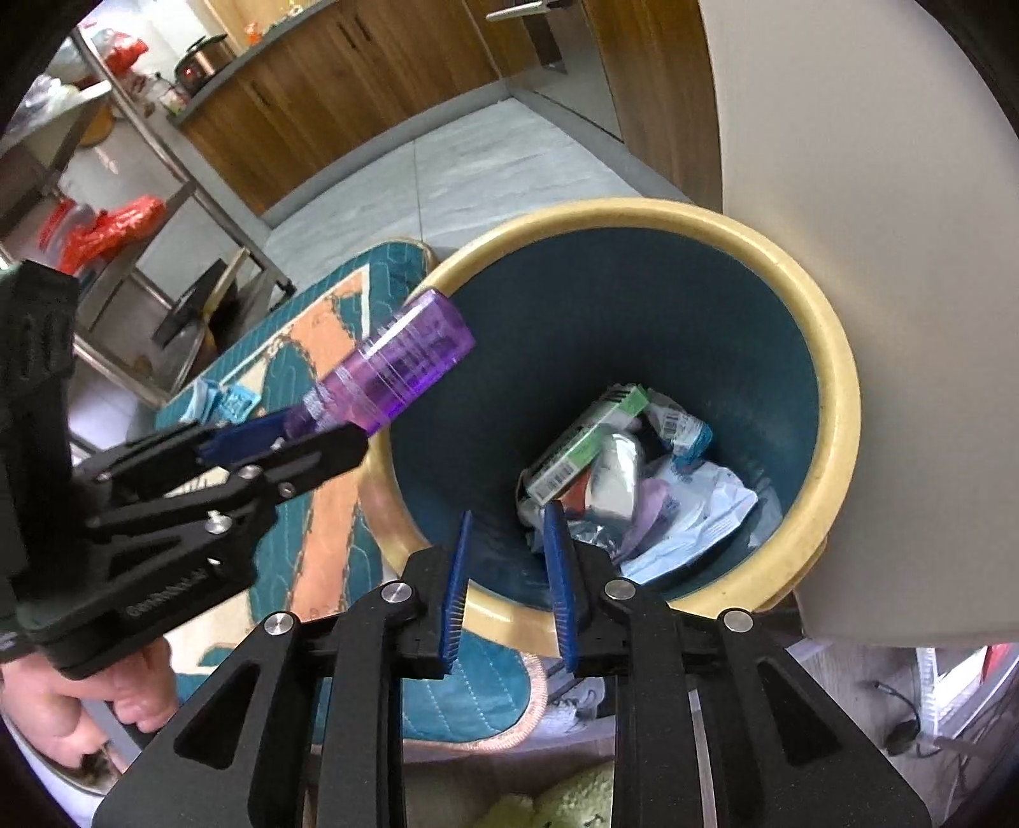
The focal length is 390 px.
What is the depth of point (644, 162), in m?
0.50
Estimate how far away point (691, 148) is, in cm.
34.9
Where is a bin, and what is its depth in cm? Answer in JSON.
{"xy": [841, 408], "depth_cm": 11.8}
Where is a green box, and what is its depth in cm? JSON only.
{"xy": [586, 440], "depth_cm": 31.7}
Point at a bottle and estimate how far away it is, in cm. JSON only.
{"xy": [399, 376], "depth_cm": 14.1}
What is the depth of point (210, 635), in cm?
21.3
